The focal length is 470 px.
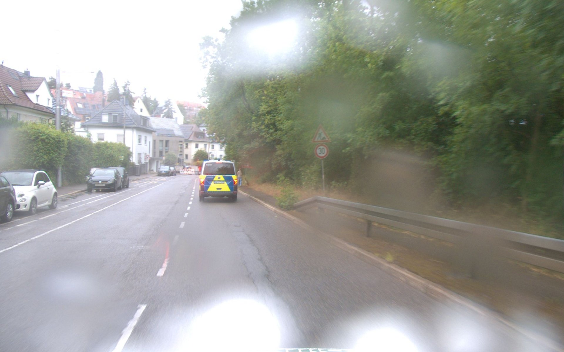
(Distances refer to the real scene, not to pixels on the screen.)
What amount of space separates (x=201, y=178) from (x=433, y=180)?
11.6m

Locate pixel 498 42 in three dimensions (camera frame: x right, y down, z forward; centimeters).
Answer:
(363, -213, 810)

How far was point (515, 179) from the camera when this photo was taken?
10884 mm

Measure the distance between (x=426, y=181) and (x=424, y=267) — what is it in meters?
9.28

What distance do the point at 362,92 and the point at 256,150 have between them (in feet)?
64.7

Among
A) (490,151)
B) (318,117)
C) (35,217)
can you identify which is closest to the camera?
(490,151)

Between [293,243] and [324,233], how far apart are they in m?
1.11

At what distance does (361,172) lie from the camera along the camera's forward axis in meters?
20.6

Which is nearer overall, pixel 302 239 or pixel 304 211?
pixel 302 239

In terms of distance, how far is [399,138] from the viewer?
1580cm

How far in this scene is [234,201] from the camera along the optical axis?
75.7 ft

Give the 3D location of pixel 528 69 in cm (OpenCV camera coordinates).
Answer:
(537, -219, 1054)

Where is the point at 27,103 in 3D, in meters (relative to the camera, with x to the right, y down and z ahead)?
(-29.23, -7.48, 53.44)

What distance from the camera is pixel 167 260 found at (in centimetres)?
819

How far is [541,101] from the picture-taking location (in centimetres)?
1020

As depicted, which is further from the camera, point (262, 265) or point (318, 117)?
point (318, 117)

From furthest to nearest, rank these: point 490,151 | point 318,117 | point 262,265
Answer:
point 318,117
point 490,151
point 262,265

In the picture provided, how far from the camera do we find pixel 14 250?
30.7 feet

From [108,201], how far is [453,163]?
16.6 metres

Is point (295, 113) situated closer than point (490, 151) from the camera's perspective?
No

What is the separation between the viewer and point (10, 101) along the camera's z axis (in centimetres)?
4882

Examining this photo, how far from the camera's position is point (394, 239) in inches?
387

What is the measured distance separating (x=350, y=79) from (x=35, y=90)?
172ft
